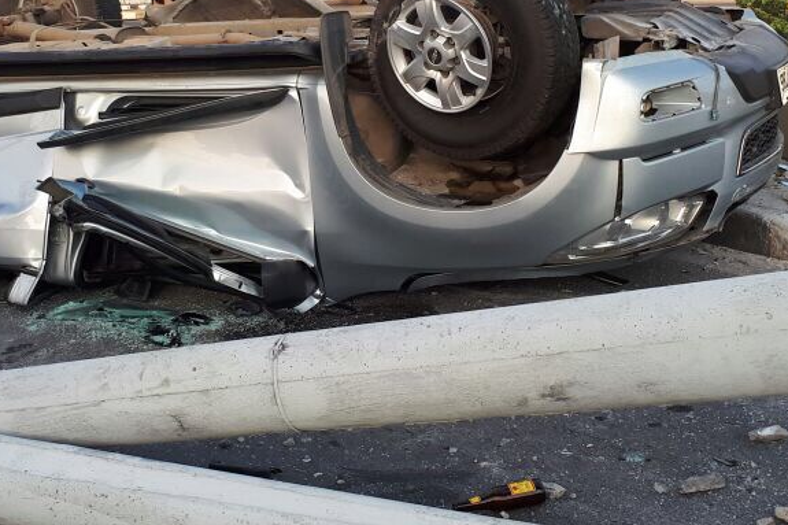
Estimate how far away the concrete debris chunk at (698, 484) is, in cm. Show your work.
Endpoints: (677, 489), (725, 480)
Physical size: about 11.3 cm
Size in the image = sqrt((725 - 677)^2 + (489 - 480)^2) = 49 px
Focal length: about 1100 px
Distance = focal length * physical size / size in the image = 1100 * 11.3 / 49 = 253.7 cm
